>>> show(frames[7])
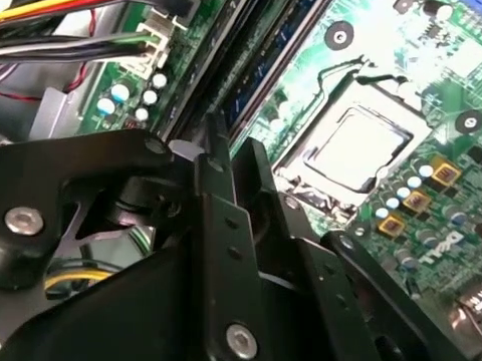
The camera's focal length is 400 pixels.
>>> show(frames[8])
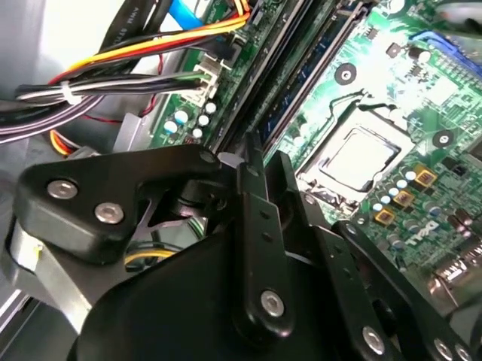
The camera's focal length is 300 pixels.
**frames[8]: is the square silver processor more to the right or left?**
right

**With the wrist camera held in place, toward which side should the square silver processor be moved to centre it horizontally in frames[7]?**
left

